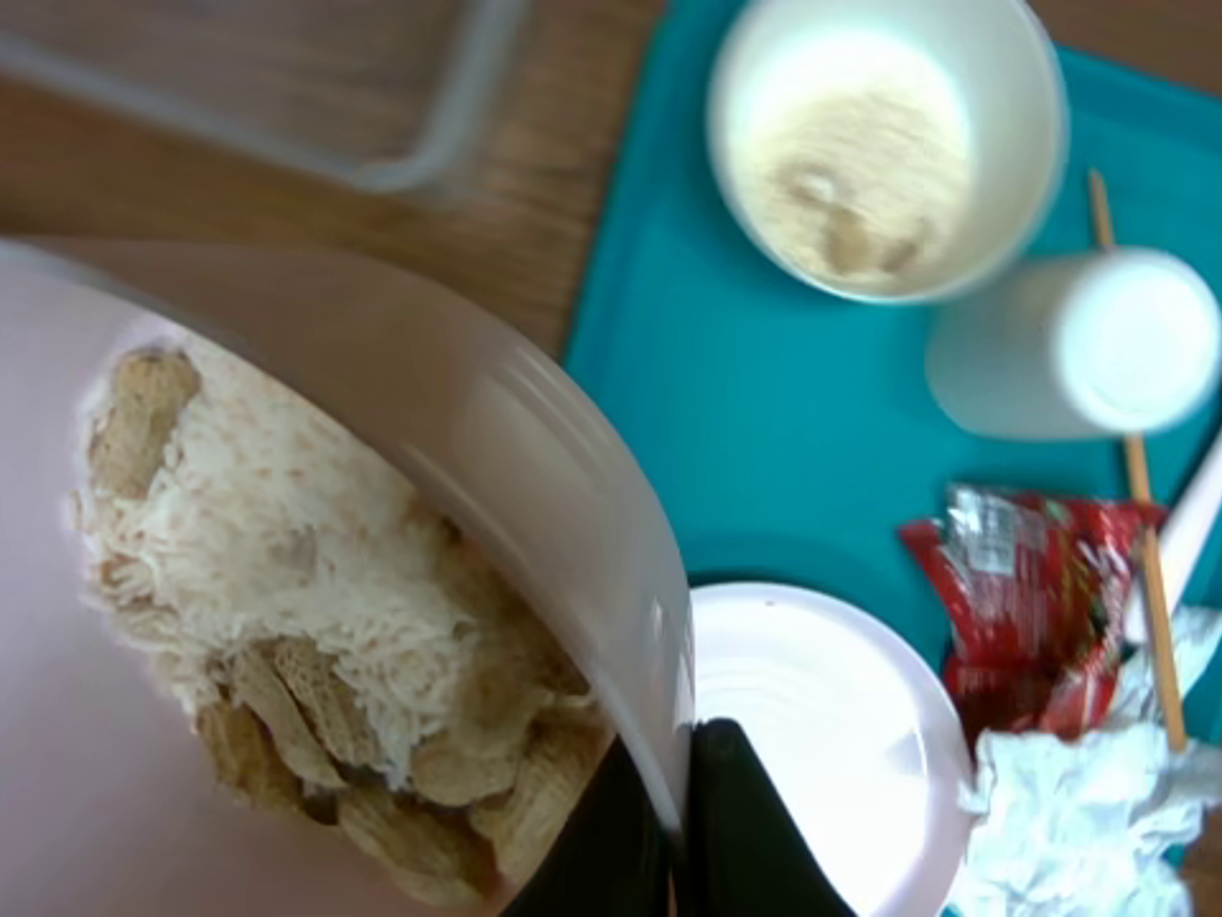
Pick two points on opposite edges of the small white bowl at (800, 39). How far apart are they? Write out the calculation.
Real size ≈ 12.0 cm
Edge pixels: (711, 151), (1065, 151)
Size in the image = 1065 - 711 = 354 px
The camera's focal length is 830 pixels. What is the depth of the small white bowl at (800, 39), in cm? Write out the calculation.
Distance from the camera = focal length · real size / size in the image = 830 · 12.0 / 354 = 28.1 cm
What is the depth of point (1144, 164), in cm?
33.0
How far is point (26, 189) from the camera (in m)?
0.30
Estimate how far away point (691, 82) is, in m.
0.31
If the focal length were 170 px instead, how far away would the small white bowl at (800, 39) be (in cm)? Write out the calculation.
Distance from the camera = focal length · real size / size in the image = 170 · 12.0 / 354 = 5.8 cm
